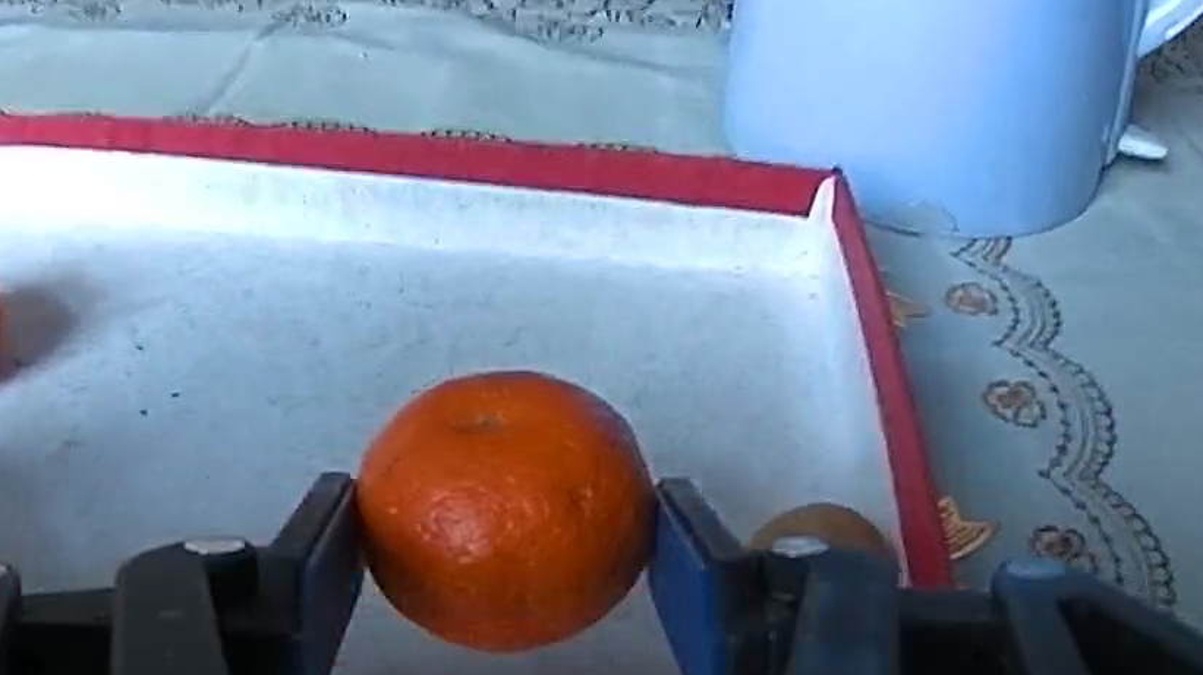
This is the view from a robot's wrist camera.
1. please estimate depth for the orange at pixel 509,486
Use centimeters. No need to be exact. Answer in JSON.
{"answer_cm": 13}
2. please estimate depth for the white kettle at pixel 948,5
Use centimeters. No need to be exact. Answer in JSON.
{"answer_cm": 32}
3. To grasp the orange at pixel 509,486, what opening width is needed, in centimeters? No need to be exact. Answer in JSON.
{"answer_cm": 4}
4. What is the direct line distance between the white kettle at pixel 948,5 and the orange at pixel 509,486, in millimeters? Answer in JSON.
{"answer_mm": 260}
